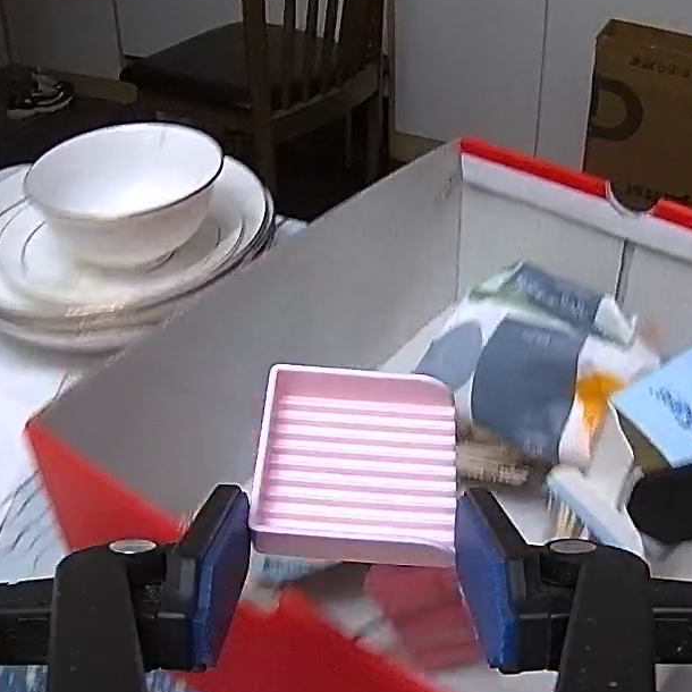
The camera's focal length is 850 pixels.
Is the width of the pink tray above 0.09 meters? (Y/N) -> N
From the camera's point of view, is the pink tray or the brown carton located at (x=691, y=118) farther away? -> brown carton
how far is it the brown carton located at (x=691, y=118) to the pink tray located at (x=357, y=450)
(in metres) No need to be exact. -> 1.71
